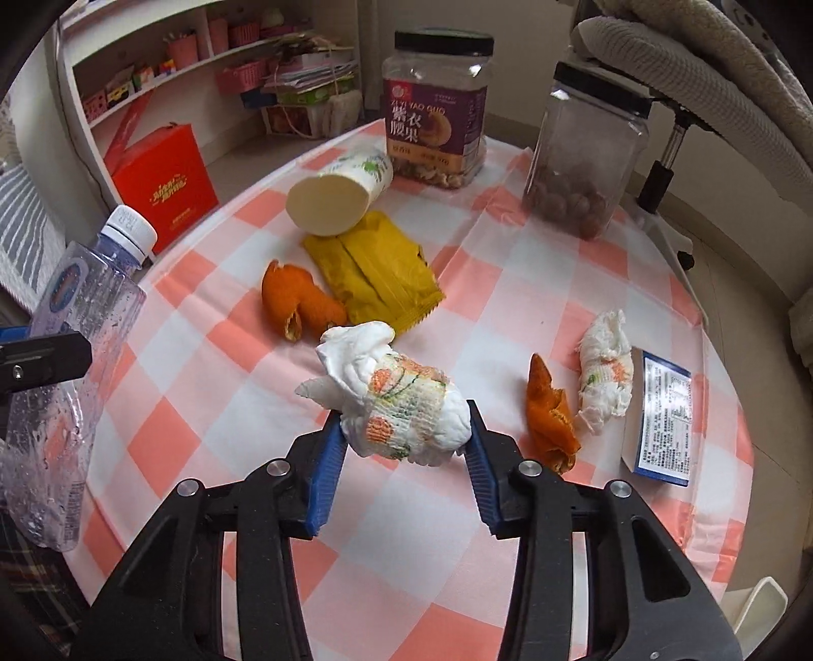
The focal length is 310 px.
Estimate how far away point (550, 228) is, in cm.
26.6
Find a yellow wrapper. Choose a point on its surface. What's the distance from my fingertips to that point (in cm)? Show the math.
Where the fingertips would meet: pixel (409, 419), depth ~ 12.9 cm
Yellow wrapper: pixel (371, 267), depth ~ 20.7 cm
Forward = object depth - fingertip depth = 20.7 - 12.9 = 7.8 cm
Right of the fingertips ~ -2.5 cm
Down from the fingertips ~ -8.0 cm
Straight-line distance = sqrt(forward**2 + right**2 + down**2) = sqrt(7.8**2 + (-2.5)**2 + (-8.0)**2) = 11.4 cm
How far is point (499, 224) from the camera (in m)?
0.263
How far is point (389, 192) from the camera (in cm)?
29.6
